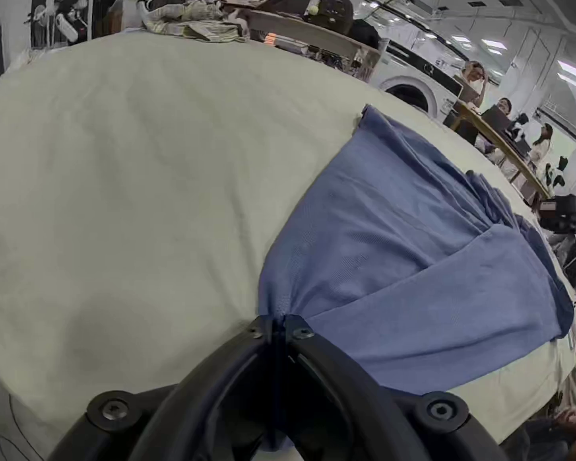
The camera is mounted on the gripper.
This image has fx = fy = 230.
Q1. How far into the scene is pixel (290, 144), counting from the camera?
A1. 199 millimeters

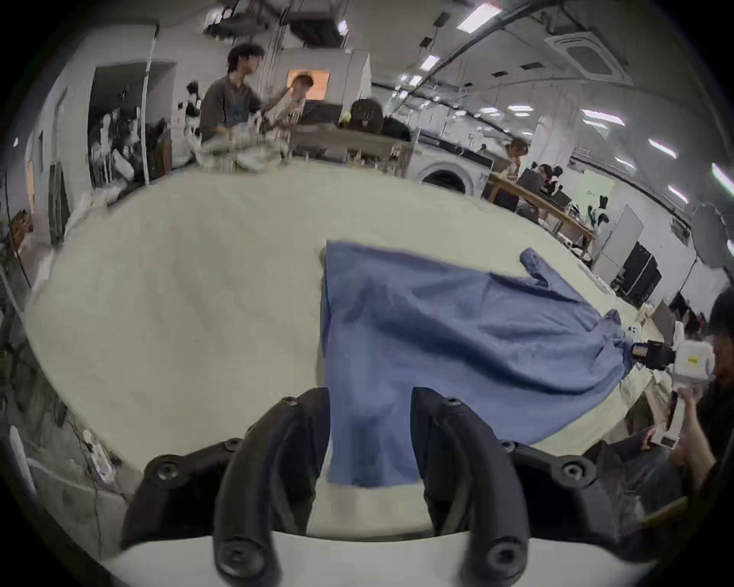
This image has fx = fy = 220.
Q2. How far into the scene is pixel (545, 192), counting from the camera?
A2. 1486 millimeters

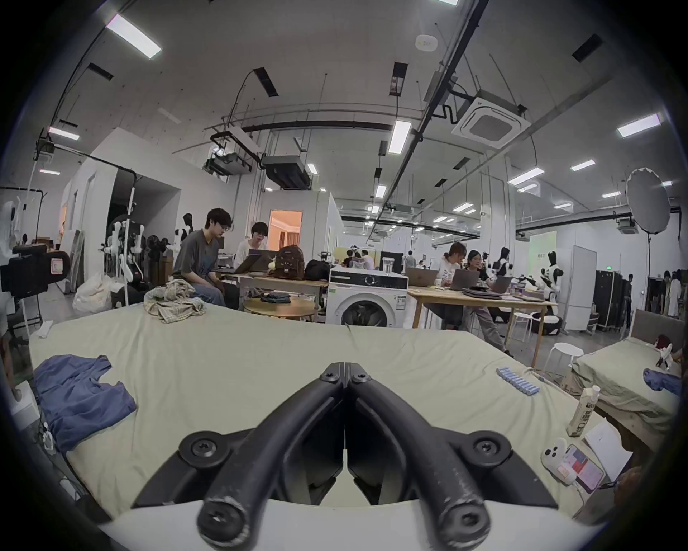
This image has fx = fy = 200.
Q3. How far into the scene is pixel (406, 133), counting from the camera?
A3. 3112 millimeters

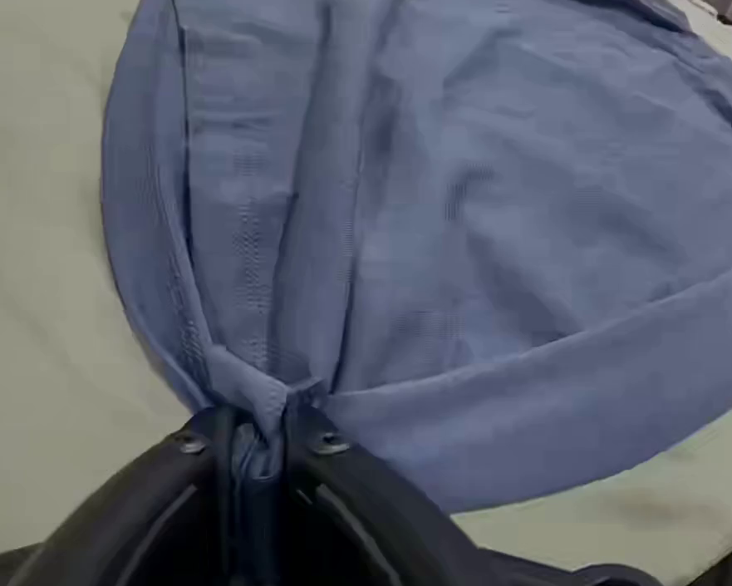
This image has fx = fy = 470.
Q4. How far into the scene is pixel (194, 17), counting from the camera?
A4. 205 millimeters

